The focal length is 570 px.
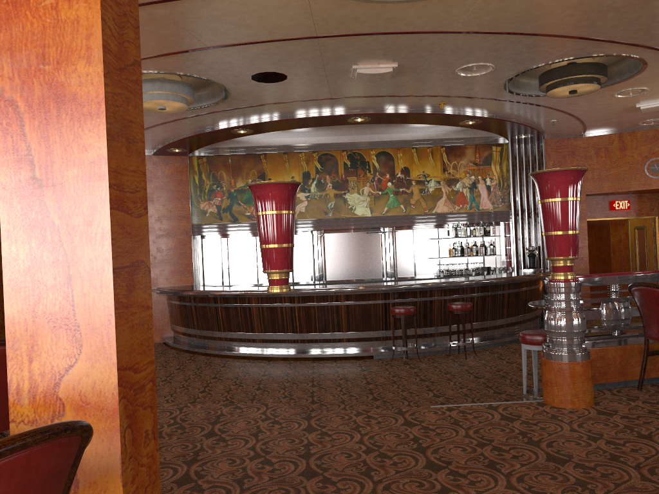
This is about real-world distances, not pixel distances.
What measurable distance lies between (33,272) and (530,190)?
10.6 meters

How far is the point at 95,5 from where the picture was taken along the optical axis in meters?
1.63

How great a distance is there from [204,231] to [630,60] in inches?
299

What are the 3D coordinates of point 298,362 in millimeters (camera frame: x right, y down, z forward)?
(-445, 1534, 8134)

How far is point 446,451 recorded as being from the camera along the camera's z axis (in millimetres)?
3140

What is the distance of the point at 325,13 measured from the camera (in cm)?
494

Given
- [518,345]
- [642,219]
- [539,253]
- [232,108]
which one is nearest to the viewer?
[232,108]

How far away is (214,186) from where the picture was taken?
437 inches

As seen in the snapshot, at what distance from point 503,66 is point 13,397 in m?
6.33

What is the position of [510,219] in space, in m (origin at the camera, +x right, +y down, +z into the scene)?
(3.55, -0.69, 11.23)

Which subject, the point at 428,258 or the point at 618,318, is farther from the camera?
the point at 428,258

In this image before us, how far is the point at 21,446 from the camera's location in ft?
3.33

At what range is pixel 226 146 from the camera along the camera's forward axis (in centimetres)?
1104

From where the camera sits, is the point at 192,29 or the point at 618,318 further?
the point at 192,29

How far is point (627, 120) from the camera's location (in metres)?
9.91

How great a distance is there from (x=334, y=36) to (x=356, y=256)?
20.7 feet

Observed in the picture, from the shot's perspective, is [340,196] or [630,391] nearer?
[630,391]

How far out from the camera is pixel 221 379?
7.19m

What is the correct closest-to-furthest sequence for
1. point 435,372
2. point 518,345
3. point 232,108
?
1. point 435,372
2. point 232,108
3. point 518,345

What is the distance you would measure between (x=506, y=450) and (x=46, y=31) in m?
2.88

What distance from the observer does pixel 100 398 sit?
1.64m

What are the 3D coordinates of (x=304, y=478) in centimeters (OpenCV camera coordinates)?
(-12, 112, 286)

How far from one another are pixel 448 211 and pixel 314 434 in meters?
8.28
